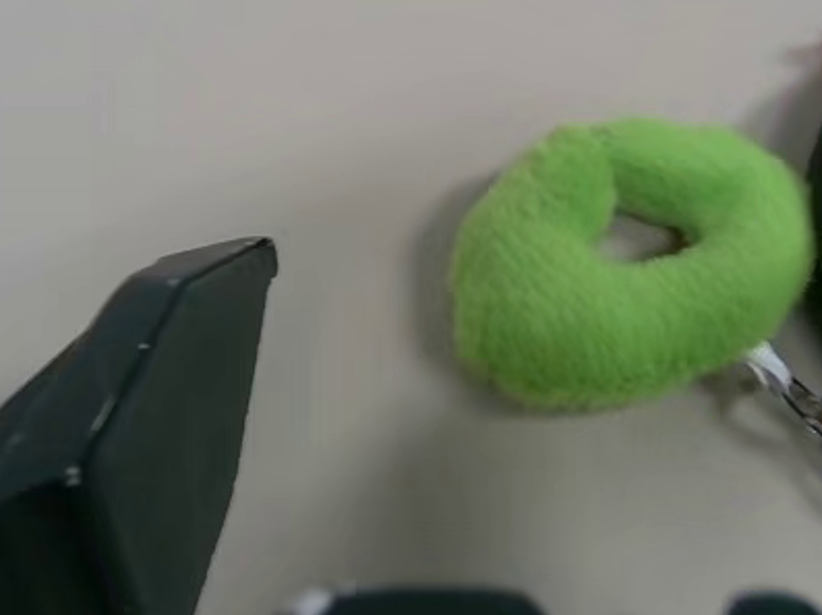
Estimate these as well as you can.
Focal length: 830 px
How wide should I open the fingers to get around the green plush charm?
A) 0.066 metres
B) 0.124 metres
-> A
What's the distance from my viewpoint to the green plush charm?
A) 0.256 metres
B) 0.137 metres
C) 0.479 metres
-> B
